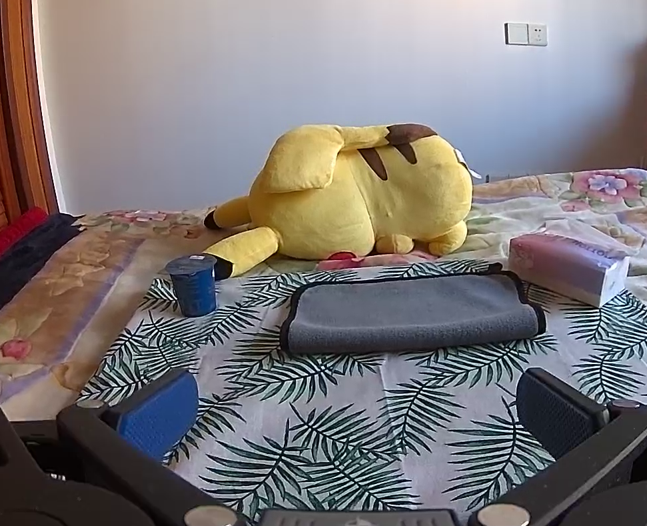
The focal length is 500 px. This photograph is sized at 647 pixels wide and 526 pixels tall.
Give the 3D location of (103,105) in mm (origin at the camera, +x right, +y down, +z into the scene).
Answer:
(-852, -598, 1708)

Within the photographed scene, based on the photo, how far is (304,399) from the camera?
44.9 centimetres

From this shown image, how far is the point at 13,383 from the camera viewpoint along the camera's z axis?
0.484 m

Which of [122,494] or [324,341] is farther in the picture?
[324,341]

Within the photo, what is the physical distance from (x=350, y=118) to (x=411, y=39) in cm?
36.4

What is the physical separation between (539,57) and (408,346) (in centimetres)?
155.6

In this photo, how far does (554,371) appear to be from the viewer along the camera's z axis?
44.3 cm

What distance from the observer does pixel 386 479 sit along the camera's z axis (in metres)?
0.340

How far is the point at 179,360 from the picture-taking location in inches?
20.53

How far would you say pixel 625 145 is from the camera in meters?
1.701

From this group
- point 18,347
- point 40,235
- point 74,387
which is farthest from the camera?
point 40,235

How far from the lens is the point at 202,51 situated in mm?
1639

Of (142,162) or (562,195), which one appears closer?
(562,195)

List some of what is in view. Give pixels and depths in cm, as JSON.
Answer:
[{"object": "yellow plush toy", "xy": [356, 207], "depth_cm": 78.8}, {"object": "palm-leaf cloth", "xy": [330, 437], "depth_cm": 39.6}, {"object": "blue cup", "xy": [193, 287], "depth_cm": 60.1}, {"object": "tissue pack", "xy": [570, 267], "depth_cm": 56.9}, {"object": "black hem", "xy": [286, 327], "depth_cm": 52.9}]

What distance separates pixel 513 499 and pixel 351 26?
176.6 centimetres

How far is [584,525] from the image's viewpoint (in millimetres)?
54

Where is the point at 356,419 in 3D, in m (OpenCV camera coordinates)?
(0.027, 0.135, 0.414)

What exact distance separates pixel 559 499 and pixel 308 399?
0.401m
